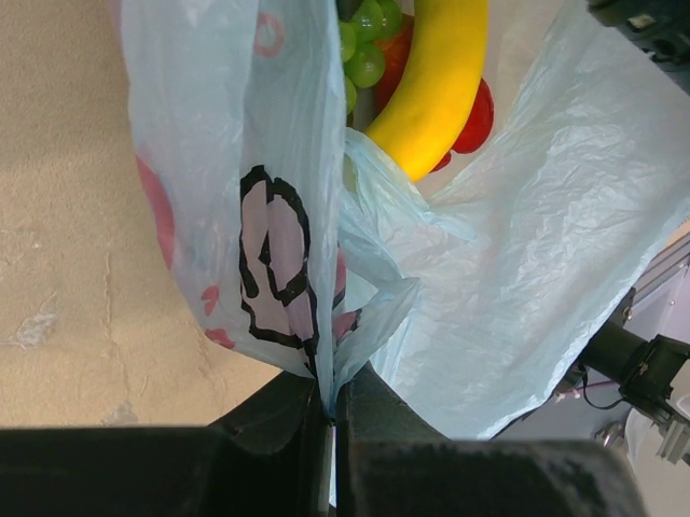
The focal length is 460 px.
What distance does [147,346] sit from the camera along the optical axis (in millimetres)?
242

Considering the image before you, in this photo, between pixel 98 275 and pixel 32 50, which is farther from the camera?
pixel 98 275

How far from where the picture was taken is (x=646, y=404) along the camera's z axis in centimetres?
48.3

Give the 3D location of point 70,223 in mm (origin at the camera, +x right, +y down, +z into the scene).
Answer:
(-115, -15, 198)

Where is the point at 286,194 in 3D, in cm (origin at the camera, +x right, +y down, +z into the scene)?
(-1.4, -1.5, 10.9)

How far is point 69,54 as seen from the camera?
0.570 feet

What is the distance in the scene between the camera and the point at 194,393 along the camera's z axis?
10.71 inches

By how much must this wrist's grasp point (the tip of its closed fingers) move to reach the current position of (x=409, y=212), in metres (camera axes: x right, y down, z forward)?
(0.029, -0.045, 0.048)

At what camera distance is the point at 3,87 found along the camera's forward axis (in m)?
0.167

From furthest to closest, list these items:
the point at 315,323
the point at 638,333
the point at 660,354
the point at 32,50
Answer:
the point at 638,333 → the point at 660,354 → the point at 32,50 → the point at 315,323

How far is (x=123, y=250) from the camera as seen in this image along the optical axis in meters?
0.215

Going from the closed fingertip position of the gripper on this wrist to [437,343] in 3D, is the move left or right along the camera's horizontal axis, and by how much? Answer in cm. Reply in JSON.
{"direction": "right", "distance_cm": 4.6}

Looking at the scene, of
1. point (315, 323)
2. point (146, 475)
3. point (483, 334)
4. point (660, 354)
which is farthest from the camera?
point (660, 354)

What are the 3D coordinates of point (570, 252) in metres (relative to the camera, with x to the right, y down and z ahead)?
(0.095, -0.002, 0.190)

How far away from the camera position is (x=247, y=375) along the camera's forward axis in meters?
0.290

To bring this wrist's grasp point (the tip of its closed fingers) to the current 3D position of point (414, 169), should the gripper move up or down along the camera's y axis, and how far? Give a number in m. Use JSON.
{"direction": "up", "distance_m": 0.063}

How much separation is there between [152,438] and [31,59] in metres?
0.187

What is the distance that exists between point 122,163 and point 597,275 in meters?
0.204

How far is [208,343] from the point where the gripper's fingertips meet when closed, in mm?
140

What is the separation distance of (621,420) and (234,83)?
96.3cm

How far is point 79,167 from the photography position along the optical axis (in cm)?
19.1

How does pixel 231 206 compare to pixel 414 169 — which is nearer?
pixel 231 206

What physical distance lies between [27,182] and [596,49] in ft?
0.744

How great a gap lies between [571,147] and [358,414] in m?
0.156

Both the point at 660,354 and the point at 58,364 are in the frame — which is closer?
the point at 58,364

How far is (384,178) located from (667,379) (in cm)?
45.5

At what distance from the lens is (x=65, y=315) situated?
0.696 feet
